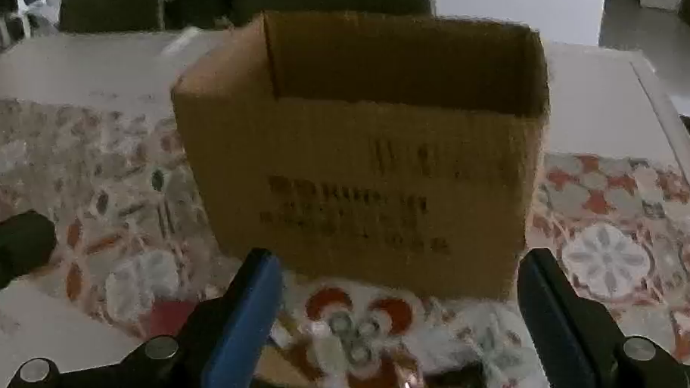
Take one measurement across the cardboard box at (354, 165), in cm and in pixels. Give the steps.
True span ≈ 20.2 cm
Opposite edges: (347, 277), (365, 14)
Span in the image = √((365 - 347)² + (277 - 14)²) = 264 px
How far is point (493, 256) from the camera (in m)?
0.277
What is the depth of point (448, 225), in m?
0.270
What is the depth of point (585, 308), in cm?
8.5
